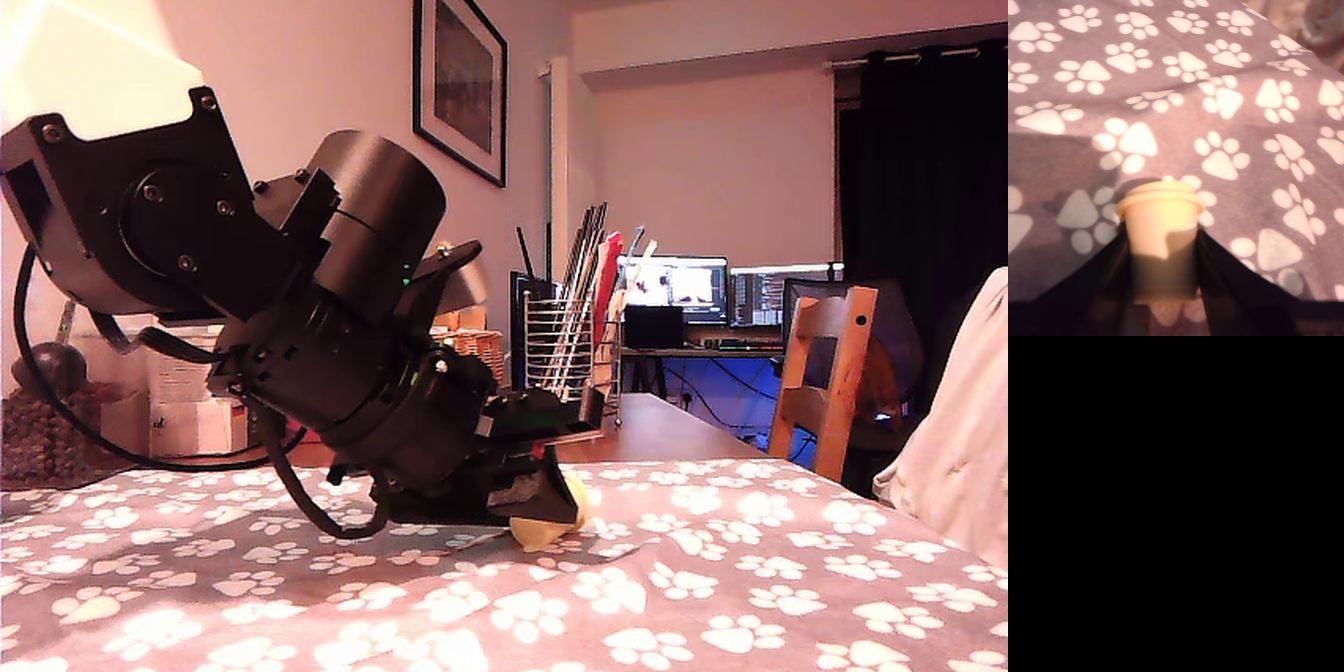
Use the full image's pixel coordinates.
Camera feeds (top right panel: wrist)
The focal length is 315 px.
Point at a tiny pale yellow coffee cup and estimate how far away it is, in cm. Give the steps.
Position in the image: (1161, 231)
Edge pixels: (1155, 182), (1177, 300)
Size in pixels = √((1177 - 1155)² + (300 - 182)²) = 120 px
Real size ≈ 4.3 cm
Distance = focal length × real size / size in pixels = 315 × 4.3 / 120 = 11.3 cm
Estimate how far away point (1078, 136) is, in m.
0.159
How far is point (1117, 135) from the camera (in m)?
0.161
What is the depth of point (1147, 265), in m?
0.113
